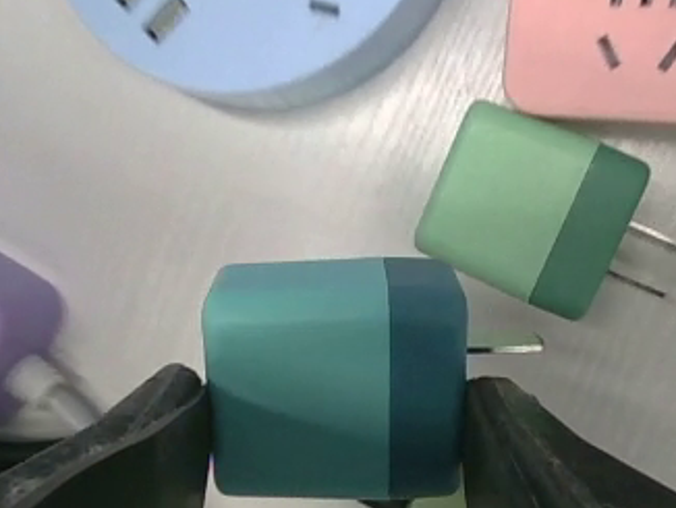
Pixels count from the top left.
[INFO] pixel column 212, row 361 depth (from camera) (cm): 14
[INFO] pixel column 507, row 208 → pixel column 177, row 343 length (cm): 11
[INFO] pixel column 556, row 81 / pixel column 598, row 189 distance (cm): 3
[INFO] pixel column 345, row 413 observed depth (cm): 14
